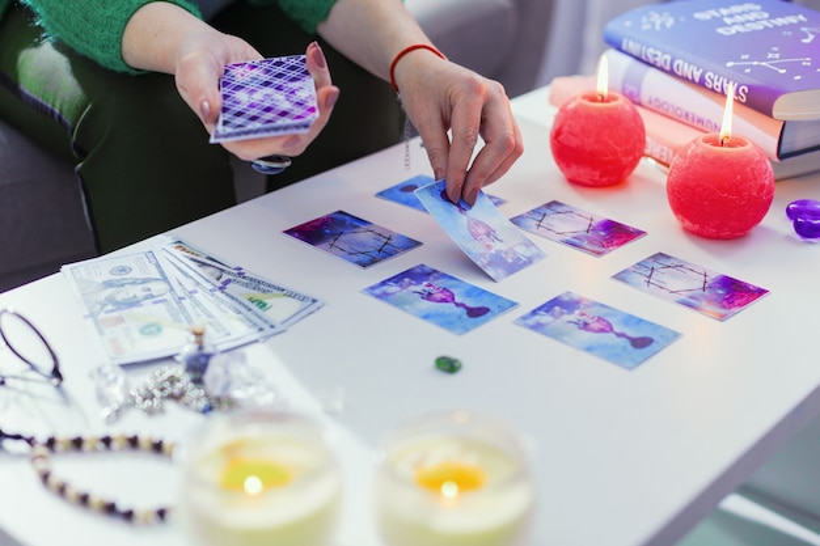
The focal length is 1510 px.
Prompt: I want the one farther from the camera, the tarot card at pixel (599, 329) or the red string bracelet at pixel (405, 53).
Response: red string bracelet

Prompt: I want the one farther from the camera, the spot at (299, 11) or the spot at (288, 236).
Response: spot at (299, 11)

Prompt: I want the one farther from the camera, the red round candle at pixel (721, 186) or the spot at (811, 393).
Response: red round candle at pixel (721, 186)

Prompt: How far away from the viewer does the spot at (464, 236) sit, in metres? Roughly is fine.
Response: 1.2

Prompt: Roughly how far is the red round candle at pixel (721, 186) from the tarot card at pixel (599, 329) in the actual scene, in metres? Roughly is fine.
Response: 0.2

